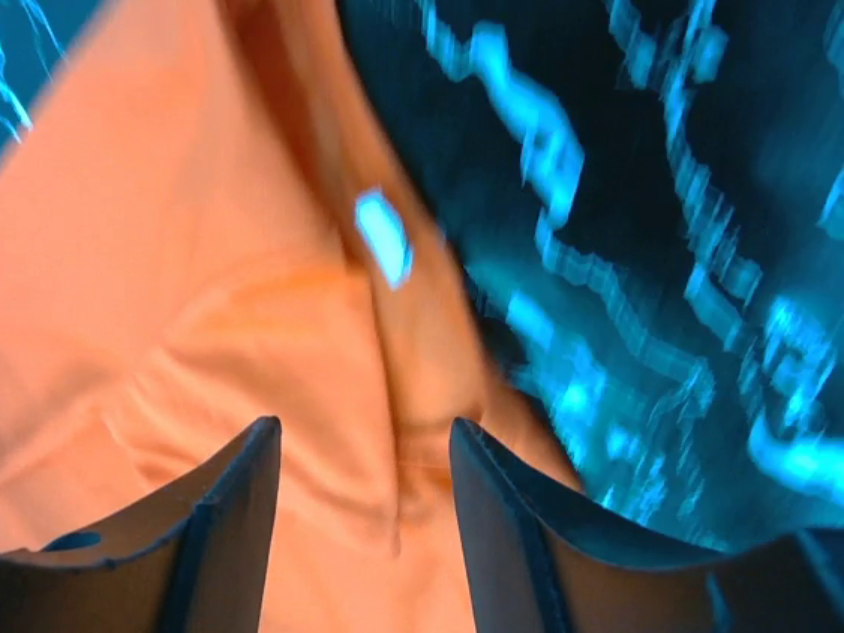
how far left-right is the orange fabric seen at (156, 281) relative to the hand

8.8 centimetres left.

How far ahead, along the approach direction, is the orange fabric seen at (156, 281) from the gripper fingers?

10.3 centimetres.

